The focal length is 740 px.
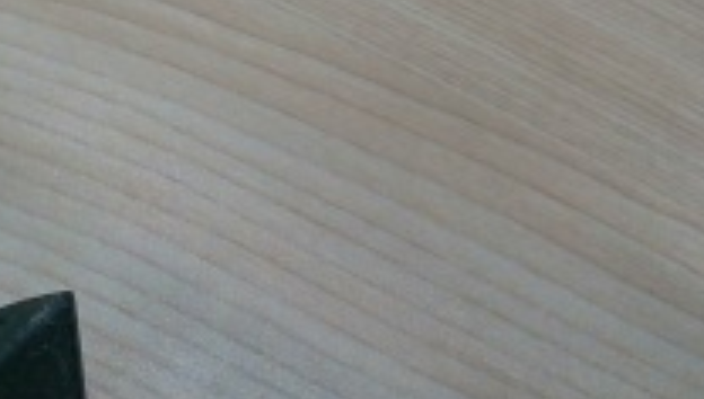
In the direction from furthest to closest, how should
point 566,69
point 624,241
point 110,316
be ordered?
point 566,69
point 624,241
point 110,316

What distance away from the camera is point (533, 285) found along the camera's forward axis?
13.6 centimetres

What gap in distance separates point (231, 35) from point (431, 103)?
4.4 centimetres

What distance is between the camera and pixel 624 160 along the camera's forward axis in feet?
0.505

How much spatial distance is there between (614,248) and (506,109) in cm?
3.6

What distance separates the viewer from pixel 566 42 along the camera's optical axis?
0.169 meters

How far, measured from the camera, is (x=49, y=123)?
0.141m

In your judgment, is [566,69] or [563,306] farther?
[566,69]

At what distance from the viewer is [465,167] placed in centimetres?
14.8

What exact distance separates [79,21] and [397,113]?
0.068m

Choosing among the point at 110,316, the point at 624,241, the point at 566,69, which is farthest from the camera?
the point at 566,69

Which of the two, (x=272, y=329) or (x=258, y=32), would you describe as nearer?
(x=272, y=329)

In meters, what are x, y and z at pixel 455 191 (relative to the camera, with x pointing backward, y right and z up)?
(-0.145, 0.020, 0.001)

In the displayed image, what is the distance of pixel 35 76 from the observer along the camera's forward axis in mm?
147

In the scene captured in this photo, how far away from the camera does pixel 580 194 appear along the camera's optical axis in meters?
0.148

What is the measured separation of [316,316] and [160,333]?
1.05 inches

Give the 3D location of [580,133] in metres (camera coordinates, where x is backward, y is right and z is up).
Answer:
(-0.156, 0.047, 0.013)

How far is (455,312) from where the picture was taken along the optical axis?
0.131m

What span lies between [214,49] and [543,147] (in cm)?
7.0

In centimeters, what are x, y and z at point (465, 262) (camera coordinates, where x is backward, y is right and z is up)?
(-13.7, 2.1, -1.2)

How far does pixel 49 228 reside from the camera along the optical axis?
0.130 meters

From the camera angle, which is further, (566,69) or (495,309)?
(566,69)

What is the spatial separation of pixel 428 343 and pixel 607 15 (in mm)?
94
